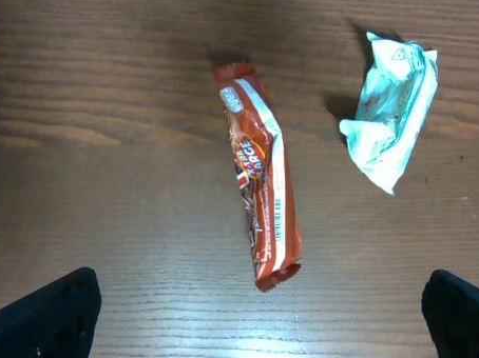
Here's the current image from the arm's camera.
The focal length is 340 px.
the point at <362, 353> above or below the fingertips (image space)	below
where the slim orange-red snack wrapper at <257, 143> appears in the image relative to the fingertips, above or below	above
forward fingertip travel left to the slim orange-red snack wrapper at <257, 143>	16.9 cm
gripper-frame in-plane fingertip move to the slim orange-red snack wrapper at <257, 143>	0.1 cm left and 2.4 cm down
